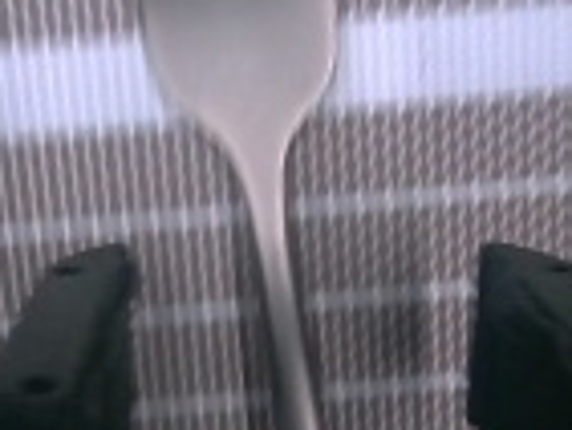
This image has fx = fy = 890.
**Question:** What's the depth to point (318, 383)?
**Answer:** approx. 0.123 m

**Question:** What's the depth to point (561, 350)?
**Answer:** approx. 0.077 m

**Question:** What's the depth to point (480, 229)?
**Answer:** approx. 0.122 m

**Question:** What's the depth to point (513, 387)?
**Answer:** approx. 0.085 m

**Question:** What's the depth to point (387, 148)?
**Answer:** approx. 0.118 m

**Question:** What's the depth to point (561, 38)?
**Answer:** approx. 0.118 m

